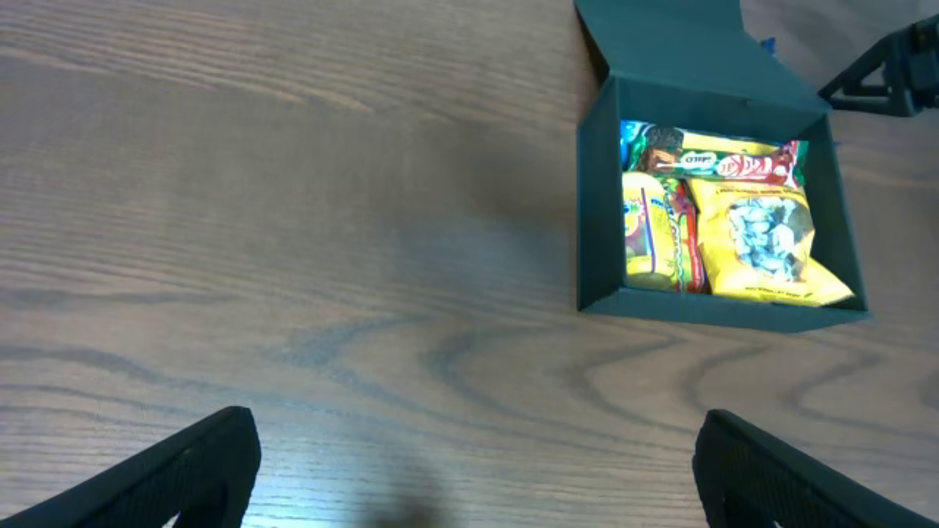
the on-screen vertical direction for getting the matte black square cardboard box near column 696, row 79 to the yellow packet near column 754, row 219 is down
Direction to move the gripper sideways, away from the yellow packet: left.
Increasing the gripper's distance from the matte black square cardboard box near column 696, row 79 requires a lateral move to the left.
